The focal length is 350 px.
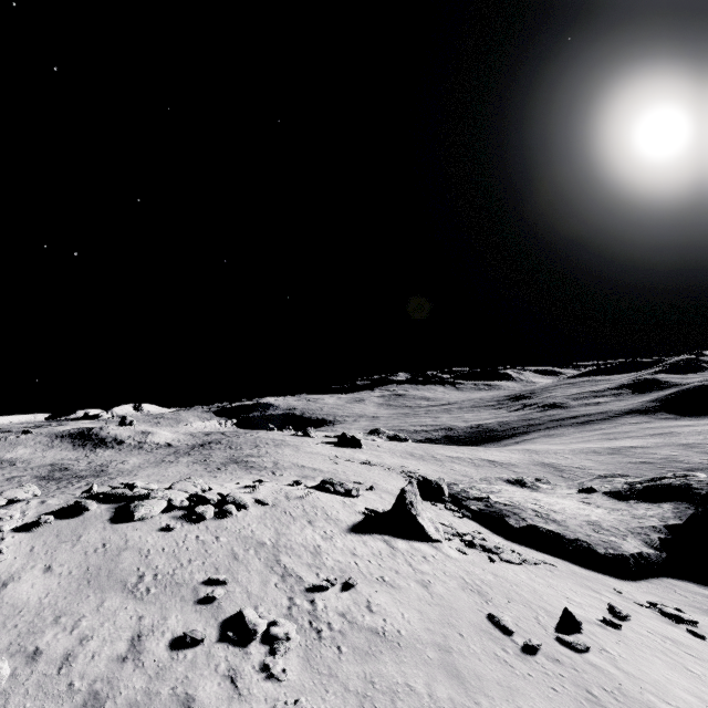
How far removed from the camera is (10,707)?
7.78 m

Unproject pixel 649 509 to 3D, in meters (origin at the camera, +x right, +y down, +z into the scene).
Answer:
(26.31, 13.82, 31.47)

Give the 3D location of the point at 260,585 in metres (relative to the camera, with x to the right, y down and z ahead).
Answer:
(-3.51, 8.71, 13.30)

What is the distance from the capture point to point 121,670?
29.8ft

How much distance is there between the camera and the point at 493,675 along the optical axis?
35.4ft

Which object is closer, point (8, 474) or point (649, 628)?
point (649, 628)

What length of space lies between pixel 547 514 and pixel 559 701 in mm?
22059

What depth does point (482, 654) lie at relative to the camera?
38.2 feet

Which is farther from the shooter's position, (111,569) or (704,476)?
(704,476)

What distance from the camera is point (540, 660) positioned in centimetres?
1180

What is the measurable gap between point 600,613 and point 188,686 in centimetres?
1748

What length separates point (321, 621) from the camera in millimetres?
12055

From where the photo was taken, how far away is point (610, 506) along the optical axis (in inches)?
1341

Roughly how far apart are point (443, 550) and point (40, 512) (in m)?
19.6

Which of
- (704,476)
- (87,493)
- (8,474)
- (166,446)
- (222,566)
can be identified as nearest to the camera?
(222,566)

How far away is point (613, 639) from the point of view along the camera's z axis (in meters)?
14.0

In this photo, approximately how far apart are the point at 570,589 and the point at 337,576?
1296cm

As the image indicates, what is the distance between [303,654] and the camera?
415 inches

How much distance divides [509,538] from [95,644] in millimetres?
26679

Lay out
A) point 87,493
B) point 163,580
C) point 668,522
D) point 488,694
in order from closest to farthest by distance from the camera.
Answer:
point 488,694 < point 163,580 < point 87,493 < point 668,522

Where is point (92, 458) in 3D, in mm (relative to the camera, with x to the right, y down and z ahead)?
(-43651, 17442, 59062)

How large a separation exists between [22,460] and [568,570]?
77913 mm

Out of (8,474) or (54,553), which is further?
(8,474)
